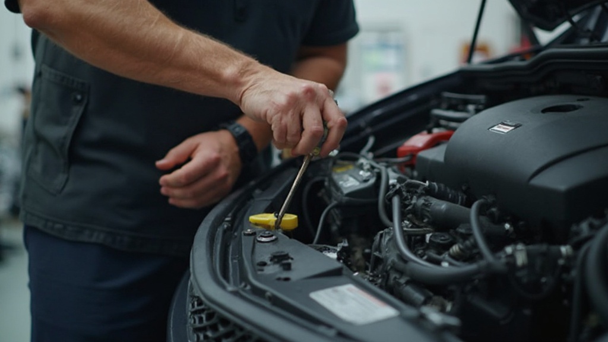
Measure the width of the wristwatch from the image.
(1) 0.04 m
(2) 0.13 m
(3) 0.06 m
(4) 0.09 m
1
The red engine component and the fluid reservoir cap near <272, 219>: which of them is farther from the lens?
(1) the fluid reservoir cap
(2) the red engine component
2
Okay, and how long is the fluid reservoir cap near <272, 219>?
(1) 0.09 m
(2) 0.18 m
1
